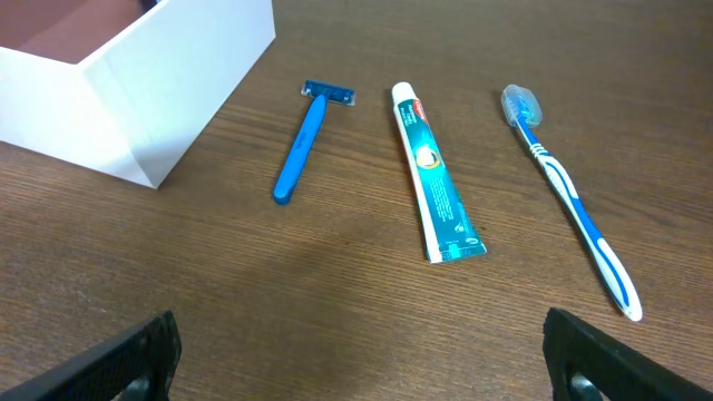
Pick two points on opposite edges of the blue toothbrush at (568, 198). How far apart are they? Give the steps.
Actual span: about 18.8 cm
Edges: (509, 86), (632, 320)
Apparent span = sqrt((632 - 509)^2 + (320 - 86)^2) = 264 px
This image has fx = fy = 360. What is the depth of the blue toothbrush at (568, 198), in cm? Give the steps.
Distance from the camera = focal length * actual span / apparent span = 360 * 18.8 / 264 = 25.6 cm
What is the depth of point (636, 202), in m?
0.254
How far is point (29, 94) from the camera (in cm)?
18.7
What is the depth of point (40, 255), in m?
0.205
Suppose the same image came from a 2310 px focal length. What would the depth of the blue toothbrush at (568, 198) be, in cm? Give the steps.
Distance from the camera = focal length * actual span / apparent span = 2310 * 18.8 / 264 = 164.5 cm
